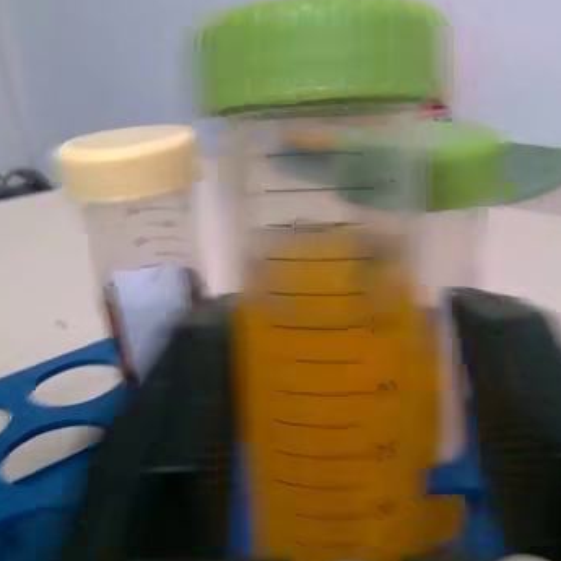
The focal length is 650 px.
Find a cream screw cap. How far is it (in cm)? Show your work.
Pixel: (127, 165)
Endpoints: (57, 172), (197, 156)
Size in the image = √((197 − 57)² + (172 − 156)²) = 141 px
Actual size ≈ 3.3 cm
Depth = focal length × actual size / size in the image = 650 × 3.3 / 141 = 15.2 cm
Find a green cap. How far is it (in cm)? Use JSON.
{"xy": [313, 47], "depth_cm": 7.7}
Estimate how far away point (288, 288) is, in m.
0.10
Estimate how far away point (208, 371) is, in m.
0.09
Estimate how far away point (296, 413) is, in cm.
10.3
